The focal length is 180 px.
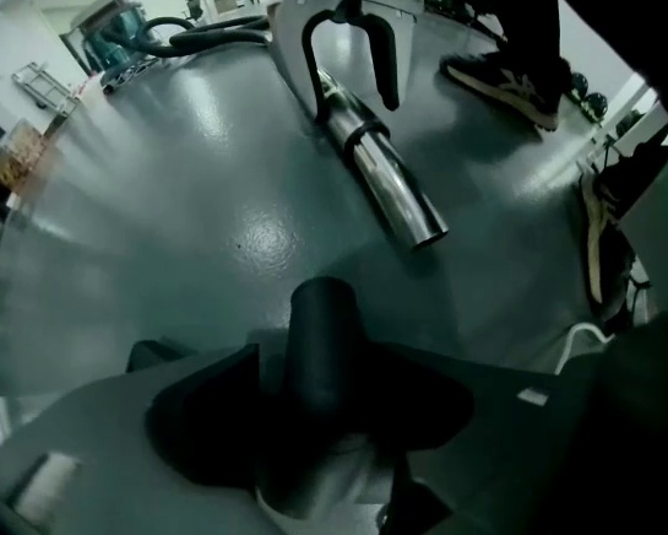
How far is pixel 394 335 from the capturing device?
127 mm

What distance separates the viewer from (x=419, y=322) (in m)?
0.13

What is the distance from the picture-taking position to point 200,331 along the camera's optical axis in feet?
0.37

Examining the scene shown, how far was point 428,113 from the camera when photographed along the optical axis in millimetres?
175

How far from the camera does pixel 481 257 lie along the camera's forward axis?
0.467ft

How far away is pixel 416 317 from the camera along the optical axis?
13.1 cm

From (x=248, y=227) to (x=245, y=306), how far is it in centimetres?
5.9

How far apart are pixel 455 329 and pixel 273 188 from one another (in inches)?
7.23

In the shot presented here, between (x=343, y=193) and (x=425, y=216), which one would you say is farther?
(x=343, y=193)

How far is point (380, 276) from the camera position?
13.4 centimetres

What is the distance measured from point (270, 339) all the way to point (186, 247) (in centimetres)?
10.1

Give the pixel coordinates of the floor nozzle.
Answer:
(324,333)

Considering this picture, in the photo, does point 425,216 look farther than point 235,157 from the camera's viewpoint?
No

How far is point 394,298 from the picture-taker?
132mm

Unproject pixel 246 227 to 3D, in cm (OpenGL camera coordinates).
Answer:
(-6.6, 3.0, -13.0)

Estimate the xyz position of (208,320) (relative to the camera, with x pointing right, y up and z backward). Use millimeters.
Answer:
(-89, -40, -113)
